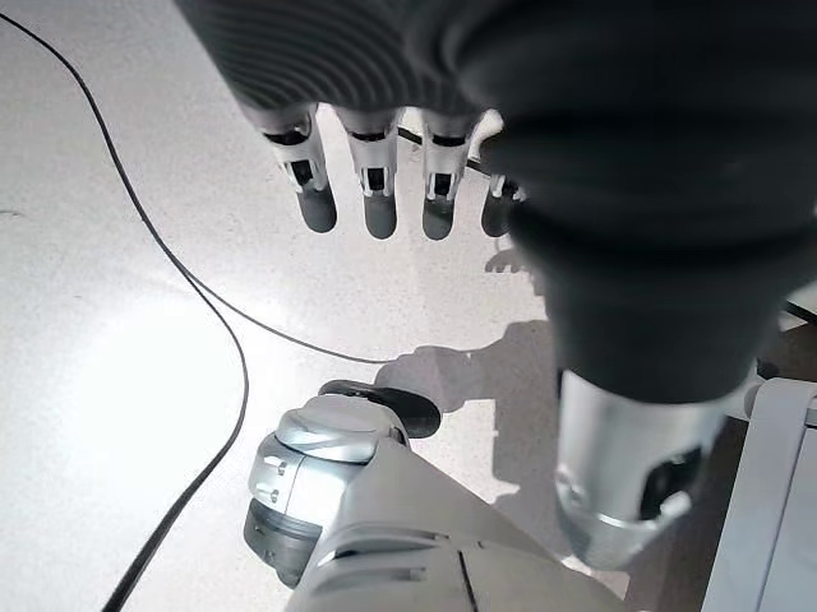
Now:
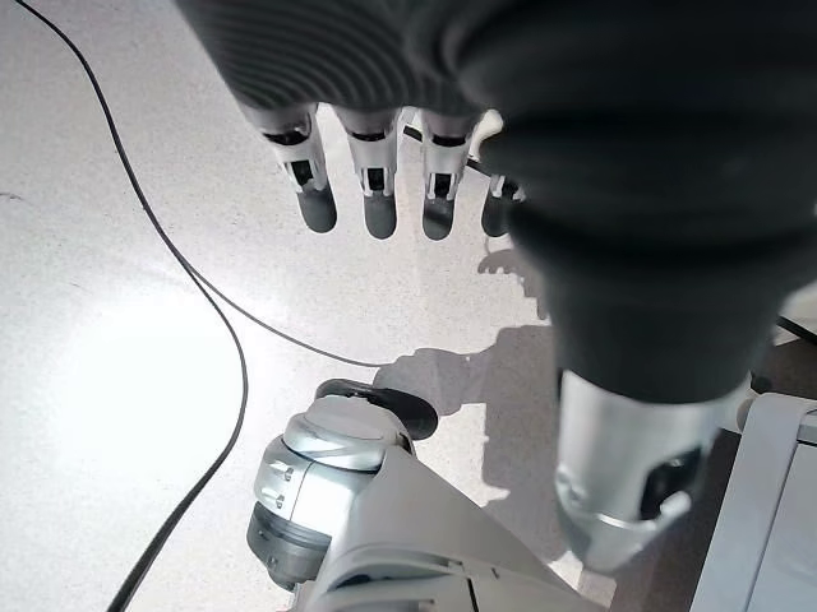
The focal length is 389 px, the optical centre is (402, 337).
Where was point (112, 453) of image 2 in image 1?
[120, 460]
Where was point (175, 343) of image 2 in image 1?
[177, 350]
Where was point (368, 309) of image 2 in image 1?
[366, 309]
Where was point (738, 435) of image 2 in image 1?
[745, 422]
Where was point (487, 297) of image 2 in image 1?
[485, 294]
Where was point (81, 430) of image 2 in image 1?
[88, 439]
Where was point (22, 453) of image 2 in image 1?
[32, 463]
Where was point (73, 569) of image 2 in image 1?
[85, 576]
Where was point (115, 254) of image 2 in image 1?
[116, 265]
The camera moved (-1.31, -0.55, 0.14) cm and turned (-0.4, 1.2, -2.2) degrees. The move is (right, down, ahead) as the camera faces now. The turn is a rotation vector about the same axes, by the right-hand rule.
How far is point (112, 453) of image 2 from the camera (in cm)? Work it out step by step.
Match in image 1: (120, 460)
Lens distortion: small
With the camera's turn undone = (120, 460) rotated by (0.4, -1.2, 2.2) degrees = (103, 448)
Parallax in x = 103 - 112 = -9 px, too small to triangulate
Estimated depth ~ 52.5 cm
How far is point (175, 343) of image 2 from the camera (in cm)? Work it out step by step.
Match in image 1: (177, 350)
Lens distortion: small
With the camera's turn undone = (177, 350) rotated by (0.4, -1.2, 2.2) degrees = (166, 339)
Parallax in x = 166 - 175 = -9 px, too small to triangulate
Estimated depth ~ 54.5 cm
